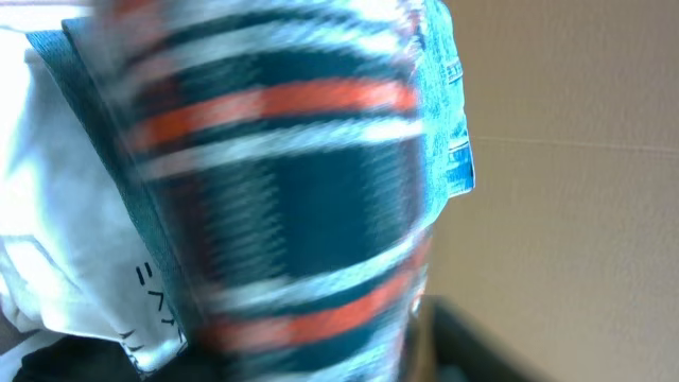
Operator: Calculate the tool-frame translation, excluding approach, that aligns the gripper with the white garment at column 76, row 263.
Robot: You'd move 11.6 cm to the left and 2.3 cm down.
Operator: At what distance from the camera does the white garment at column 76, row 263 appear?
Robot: It's roughly 15.0 cm from the lens.
